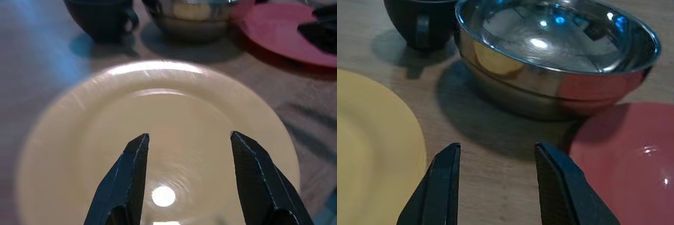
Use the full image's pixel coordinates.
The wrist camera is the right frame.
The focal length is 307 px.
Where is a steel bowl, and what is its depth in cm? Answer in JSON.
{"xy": [555, 41], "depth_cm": 31.4}
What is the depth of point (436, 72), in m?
0.30
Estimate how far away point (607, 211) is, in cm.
7.3
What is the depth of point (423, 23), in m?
0.29
